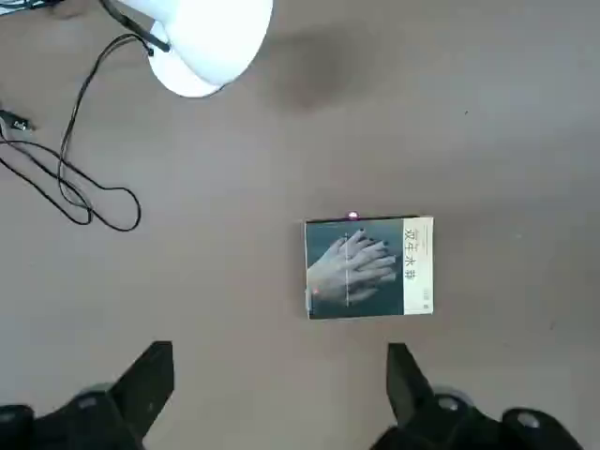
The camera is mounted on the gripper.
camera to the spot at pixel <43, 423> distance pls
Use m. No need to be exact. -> 0.10
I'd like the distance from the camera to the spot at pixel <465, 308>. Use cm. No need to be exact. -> 63
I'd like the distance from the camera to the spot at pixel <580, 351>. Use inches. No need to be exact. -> 25
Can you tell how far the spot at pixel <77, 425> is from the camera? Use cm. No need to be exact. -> 9
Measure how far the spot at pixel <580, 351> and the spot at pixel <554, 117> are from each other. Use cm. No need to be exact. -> 40
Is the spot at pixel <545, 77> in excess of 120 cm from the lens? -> no
